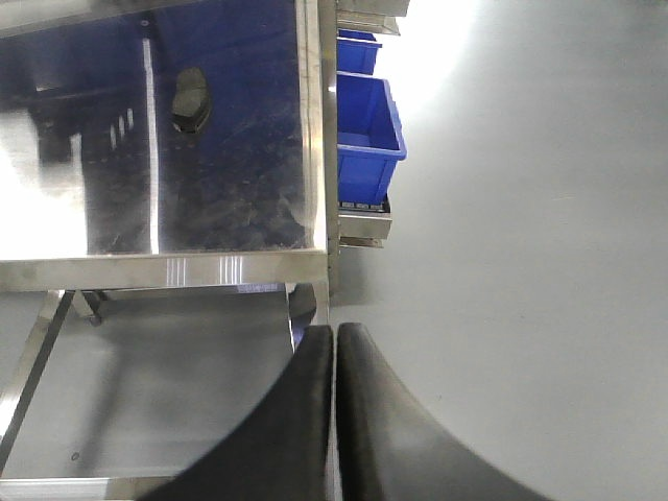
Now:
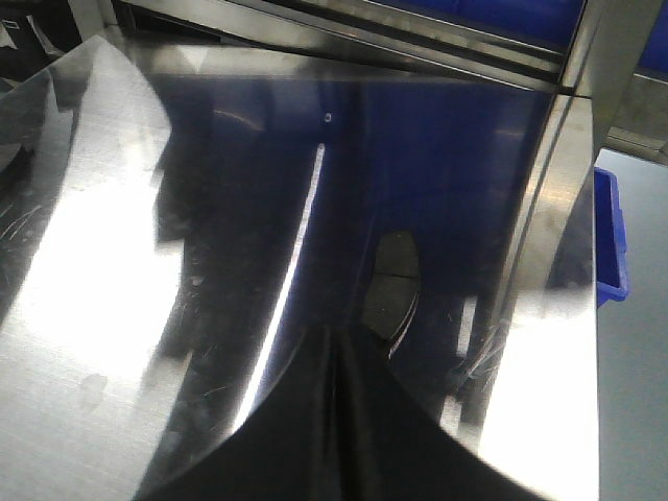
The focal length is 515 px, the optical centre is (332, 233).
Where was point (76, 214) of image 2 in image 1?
out of view
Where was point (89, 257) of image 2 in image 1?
out of view
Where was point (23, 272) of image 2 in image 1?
out of view
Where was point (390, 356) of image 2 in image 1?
[198, 129]
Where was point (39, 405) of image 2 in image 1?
out of view
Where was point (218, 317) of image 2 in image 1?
[74, 133]
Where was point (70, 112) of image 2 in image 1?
out of view
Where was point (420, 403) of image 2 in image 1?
[217, 142]
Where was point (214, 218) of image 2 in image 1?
[53, 89]
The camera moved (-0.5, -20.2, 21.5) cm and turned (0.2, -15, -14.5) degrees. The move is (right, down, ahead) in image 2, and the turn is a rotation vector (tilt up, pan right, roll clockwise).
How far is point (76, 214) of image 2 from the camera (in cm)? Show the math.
Same point in image 1: out of view, so can't triangulate
Depth ≈ 43.2 cm
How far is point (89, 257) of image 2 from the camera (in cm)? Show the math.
Same point in image 1: out of view, so can't triangulate
Depth ≈ 39.8 cm
